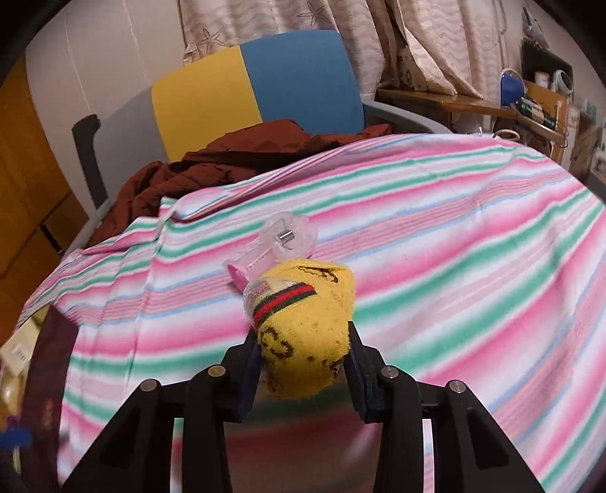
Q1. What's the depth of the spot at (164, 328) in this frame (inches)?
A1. It's about 6.5 inches away.

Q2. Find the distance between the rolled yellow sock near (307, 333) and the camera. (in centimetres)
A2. Roughly 8.6 centimetres.

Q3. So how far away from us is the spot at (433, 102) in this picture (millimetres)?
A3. Depth: 554 millimetres.

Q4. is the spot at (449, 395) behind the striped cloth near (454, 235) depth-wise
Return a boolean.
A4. false

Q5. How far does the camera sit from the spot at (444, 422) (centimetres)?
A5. 5.5 centimetres or so.

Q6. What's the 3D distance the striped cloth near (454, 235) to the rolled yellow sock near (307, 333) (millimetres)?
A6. The distance is about 166 millimetres.

